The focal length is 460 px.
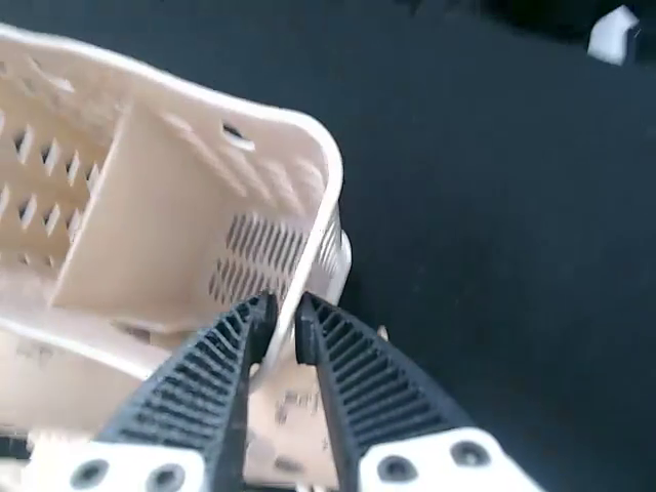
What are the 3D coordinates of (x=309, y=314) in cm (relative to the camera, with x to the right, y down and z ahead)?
(-0.8, 1.8, 12.3)

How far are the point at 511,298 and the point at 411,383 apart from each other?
21.3cm

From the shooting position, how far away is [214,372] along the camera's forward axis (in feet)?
0.329

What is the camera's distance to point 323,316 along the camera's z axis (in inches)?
4.93

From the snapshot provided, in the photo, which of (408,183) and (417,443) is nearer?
(417,443)

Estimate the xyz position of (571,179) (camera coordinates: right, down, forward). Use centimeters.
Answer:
(15.9, -4.6, 31.8)

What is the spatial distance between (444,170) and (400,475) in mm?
264

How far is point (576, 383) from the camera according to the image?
0.272 m

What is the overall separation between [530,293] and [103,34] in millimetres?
353

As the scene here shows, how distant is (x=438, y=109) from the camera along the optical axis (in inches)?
13.09

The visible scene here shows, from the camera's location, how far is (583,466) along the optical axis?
0.841 feet

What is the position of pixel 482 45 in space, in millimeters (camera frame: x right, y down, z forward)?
(108, -153, 353)

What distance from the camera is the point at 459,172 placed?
31.6 centimetres

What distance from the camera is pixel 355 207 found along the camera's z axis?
0.305 metres

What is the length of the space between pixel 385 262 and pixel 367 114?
0.363 ft

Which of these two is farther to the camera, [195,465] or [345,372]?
[345,372]

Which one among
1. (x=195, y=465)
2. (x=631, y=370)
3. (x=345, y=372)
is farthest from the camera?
(x=631, y=370)

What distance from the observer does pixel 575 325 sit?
11.18 inches

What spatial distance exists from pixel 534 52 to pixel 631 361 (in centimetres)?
23.0

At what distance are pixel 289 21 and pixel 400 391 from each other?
0.331 metres

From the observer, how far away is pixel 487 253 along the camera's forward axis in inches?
11.72

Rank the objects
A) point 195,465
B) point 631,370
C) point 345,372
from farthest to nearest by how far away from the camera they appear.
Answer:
point 631,370, point 345,372, point 195,465

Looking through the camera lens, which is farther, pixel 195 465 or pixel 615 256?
pixel 615 256
